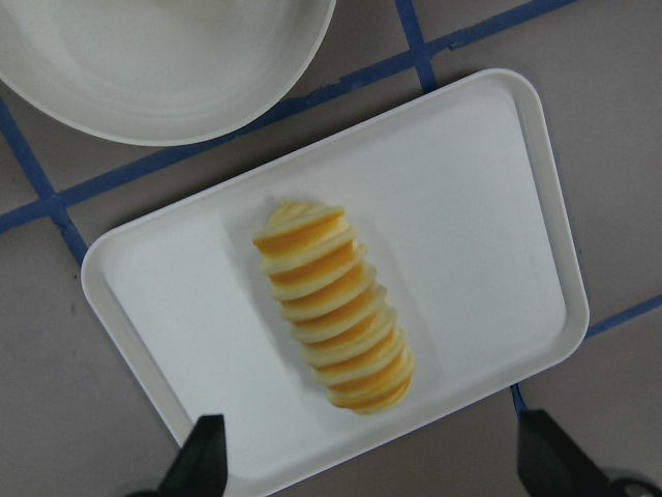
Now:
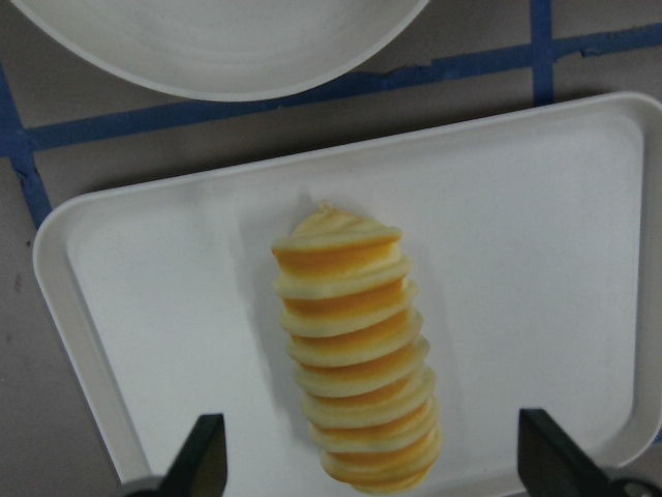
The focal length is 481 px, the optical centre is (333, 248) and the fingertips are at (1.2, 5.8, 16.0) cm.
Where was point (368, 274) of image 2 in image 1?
[324, 243]
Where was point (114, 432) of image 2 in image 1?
[167, 409]
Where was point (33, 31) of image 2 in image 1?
[53, 124]
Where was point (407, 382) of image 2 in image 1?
[372, 318]
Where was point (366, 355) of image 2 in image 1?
[336, 303]
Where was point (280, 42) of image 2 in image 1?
[226, 91]
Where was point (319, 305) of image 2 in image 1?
[294, 274]
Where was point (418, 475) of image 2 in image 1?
[401, 390]
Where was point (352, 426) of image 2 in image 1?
[340, 360]
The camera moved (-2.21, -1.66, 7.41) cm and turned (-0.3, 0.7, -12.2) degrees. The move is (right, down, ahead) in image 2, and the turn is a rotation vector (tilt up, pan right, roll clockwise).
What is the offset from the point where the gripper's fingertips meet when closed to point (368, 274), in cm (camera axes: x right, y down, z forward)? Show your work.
In image 1: (324, 243)
Lens distortion: small
With the camera's turn undone = (324, 243) rotated by (0.3, -0.7, 12.2) degrees = (320, 238)
Disparity in x = 320 − 368 = -48 px
Pixels from centre = 320 − 333 = -13 px
Depth = (focal length × move right − pixels from centre × move ahead) ÷ disparity = (481 × (-2.21) − (-13) × 7.41) ÷ (-48) = (-1063.01 − (-96.33)) ÷ (-48) = -966.68 ÷ (-48) = 20.1 cm
Right of the camera = (x − centre x) × depth ÷ focal length = (368 − 333) × 20.1 ÷ 481 = 1.5 cm
Down from the camera = (y − centre y) × depth ÷ focal length = (274 − 248) × 20.1 ÷ 481 = 1.1 cm
From the fingertips = (right, down, depth) − fingertips = (1.5, 1.1, 20.1) − (1.2, 5.8, 16.0) = (0.3, -4.7, 4.1) cm
If I closed now, would that point be between the fingertips? no
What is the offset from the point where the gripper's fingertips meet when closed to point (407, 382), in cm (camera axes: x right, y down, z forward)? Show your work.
In image 1: (372, 318)
Lens distortion: small
With the camera's turn undone = (372, 318) rotated by (0.3, -0.7, 12.2) degrees = (351, 321)
Disparity in y = 321 − 382 = -61 px
Pixels from centre = 321 − 248 = 73 px
Depth = (focal length × move down − pixels from centre × move ahead) ÷ disparity = (481 × (-1.66) − 73 × 7.41) ÷ (-61) = (-798.46 − 540.93) ÷ (-61) = -1339.39 ÷ (-61) = 22.0 cm
Right of the camera = (x − centre x) × depth ÷ focal length = (407 − 333) × 22.0 ÷ 481 = 3.4 cm
Down from the camera = (y − centre y) × depth ÷ focal length = (382 − 248) × 22.0 ÷ 481 = 6.1 cm
From the fingertips = (right, down, depth) − fingertips = (3.4, 6.1, 22.0) − (1.2, 5.8, 16.0) = (2.2, 0.3, 6.0) cm
If I closed now, would that point be between the fingertips? no
